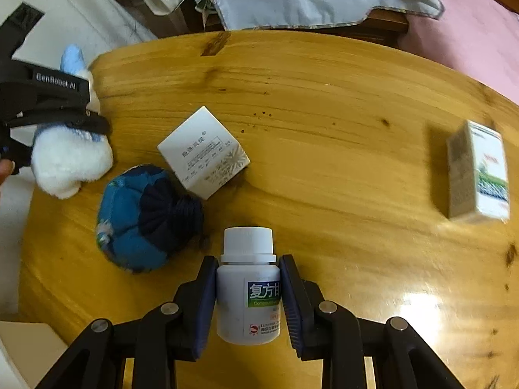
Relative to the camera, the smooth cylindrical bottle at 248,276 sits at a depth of 90 millimetres.
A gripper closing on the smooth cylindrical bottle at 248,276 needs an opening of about 26 millimetres.
